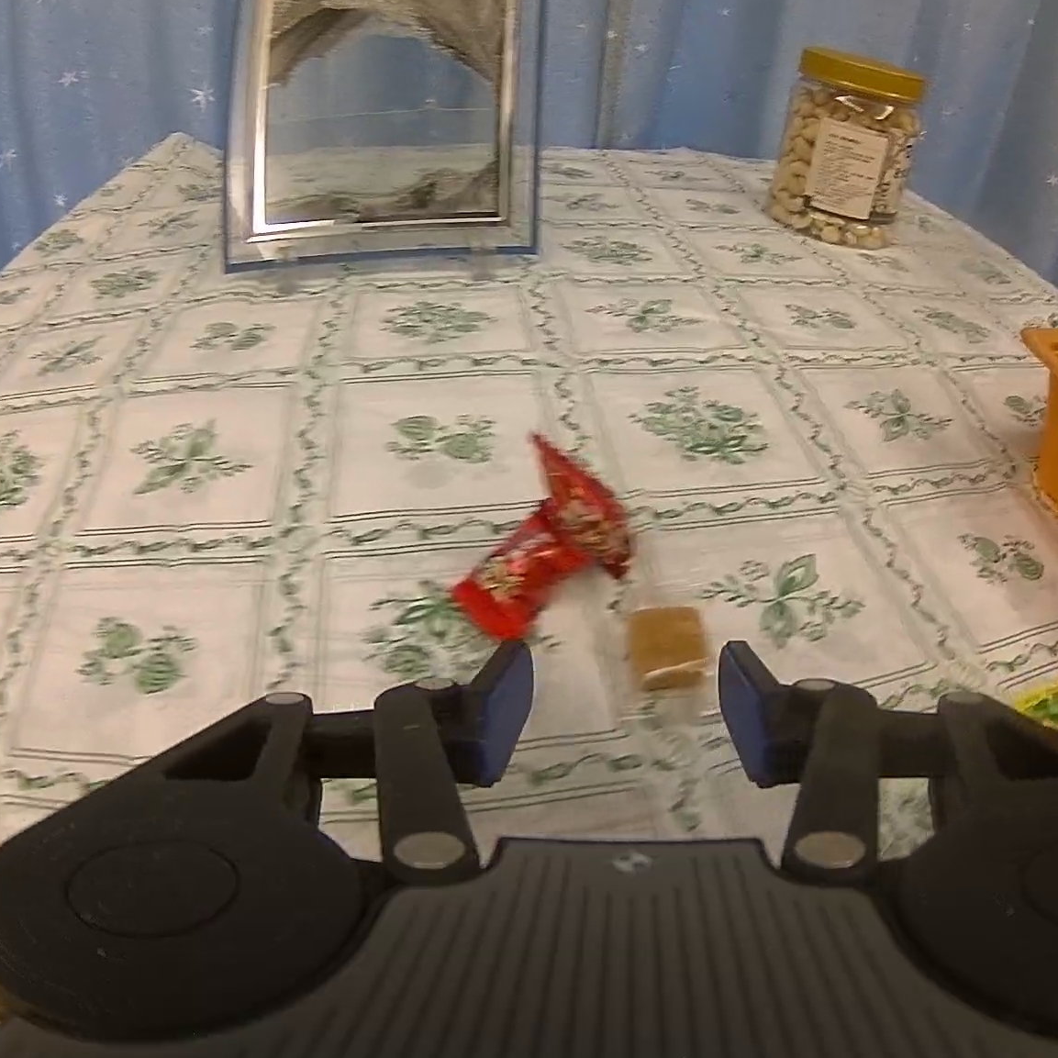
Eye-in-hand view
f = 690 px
**From the camera's spot, on which side of the yellow candy at (x=1052, y=702) should I tell someone to look for the brown candy at (x=667, y=649), right or left?**
left

**To make space for a caption beside the brown candy at (x=667, y=649), away from the yellow candy at (x=1052, y=702), should the image be padded on the right or left edge?**
left

